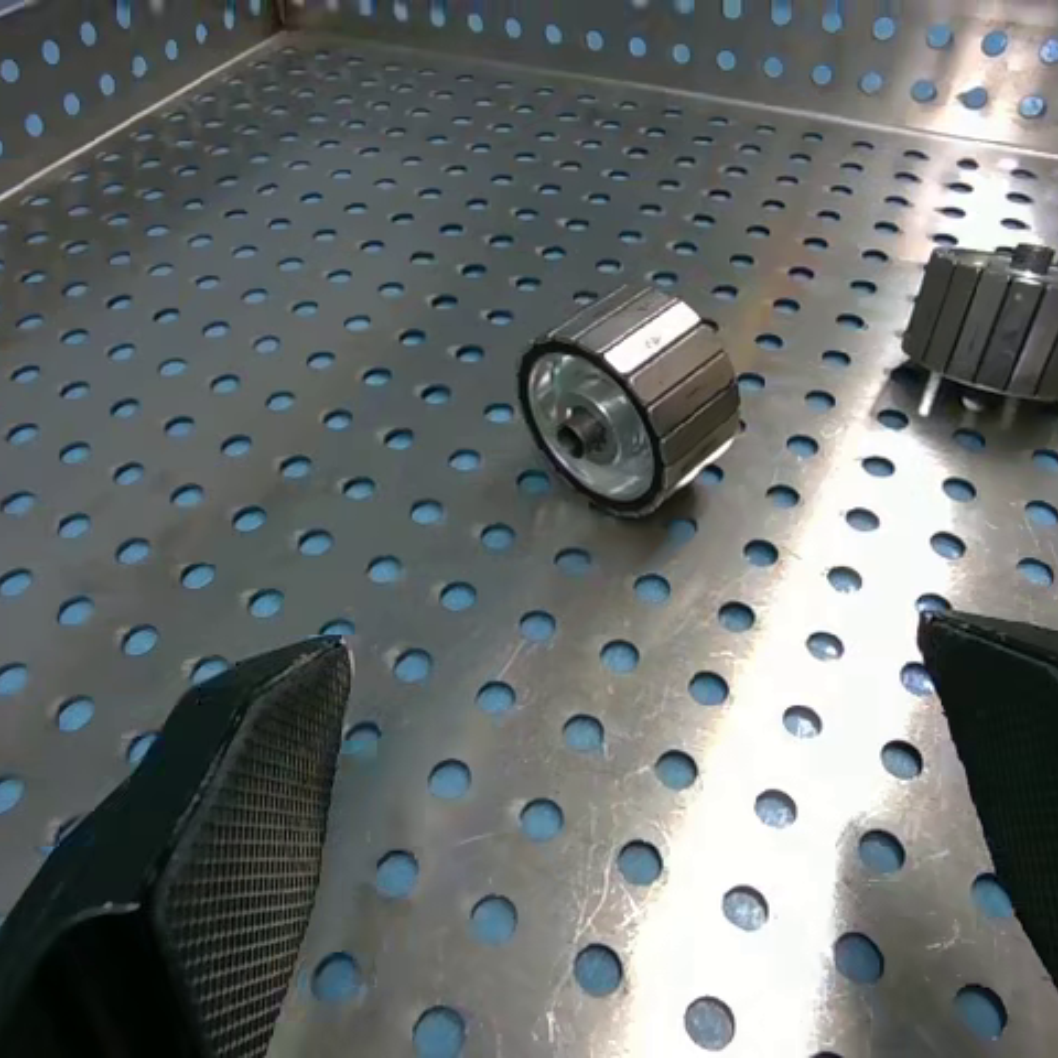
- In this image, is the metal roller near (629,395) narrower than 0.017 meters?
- no
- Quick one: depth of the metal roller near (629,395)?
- 15.8 centimeters
